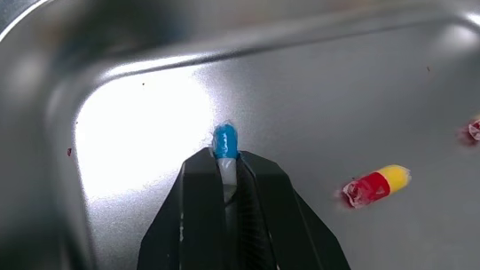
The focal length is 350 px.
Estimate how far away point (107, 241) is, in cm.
9.7
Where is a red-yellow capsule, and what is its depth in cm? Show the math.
Position in the image: (377, 184)
Endpoints: (345, 199), (409, 170)
Size in pixels = sqrt((409 - 345)**2 + (199 - 170)**2) = 70 px
True size ~ 2.3 cm
Depth = focal length * true size / size in pixels = 350 * 2.3 / 70 = 11.5 cm
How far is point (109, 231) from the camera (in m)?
0.098
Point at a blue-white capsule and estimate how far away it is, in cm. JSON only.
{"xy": [224, 139], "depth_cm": 10.3}
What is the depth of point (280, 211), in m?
0.069
